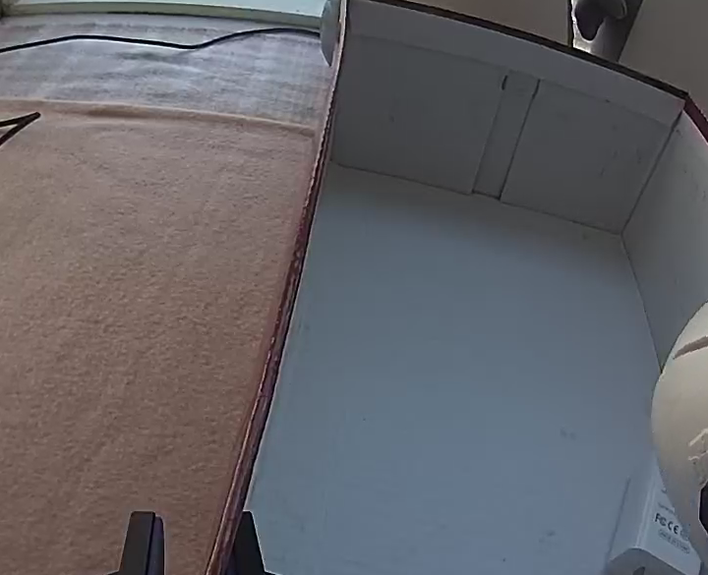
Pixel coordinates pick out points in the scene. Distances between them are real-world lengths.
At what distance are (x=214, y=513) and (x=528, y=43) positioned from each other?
253 millimetres

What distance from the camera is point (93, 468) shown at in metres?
0.187

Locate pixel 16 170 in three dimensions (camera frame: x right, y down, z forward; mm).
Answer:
(-181, -71, 294)

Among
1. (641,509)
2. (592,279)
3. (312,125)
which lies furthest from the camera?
(312,125)

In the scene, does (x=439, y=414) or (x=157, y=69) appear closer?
(x=439, y=414)

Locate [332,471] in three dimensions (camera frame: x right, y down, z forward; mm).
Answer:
(-6, 64, 205)

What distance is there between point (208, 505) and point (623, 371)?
0.201 meters

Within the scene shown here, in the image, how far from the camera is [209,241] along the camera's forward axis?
10.87 inches

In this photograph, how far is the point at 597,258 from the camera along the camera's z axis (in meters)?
0.328

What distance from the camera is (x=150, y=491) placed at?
0.186m

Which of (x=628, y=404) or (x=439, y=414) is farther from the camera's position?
(x=628, y=404)

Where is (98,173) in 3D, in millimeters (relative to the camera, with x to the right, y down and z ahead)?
(-133, -64, 301)

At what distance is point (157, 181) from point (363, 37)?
0.130 metres

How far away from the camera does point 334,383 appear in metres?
0.232

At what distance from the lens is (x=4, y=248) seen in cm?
25.2

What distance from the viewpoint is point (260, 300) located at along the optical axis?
0.255 m

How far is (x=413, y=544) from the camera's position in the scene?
0.192 meters

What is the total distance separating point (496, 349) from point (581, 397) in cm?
4.5

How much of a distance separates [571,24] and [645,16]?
0.063 metres

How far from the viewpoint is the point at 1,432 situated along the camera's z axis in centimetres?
18.7

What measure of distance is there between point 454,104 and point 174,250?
0.530 ft

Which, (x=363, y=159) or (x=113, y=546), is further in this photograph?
(x=363, y=159)

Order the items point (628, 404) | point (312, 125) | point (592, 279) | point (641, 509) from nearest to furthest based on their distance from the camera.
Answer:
point (641, 509), point (628, 404), point (592, 279), point (312, 125)
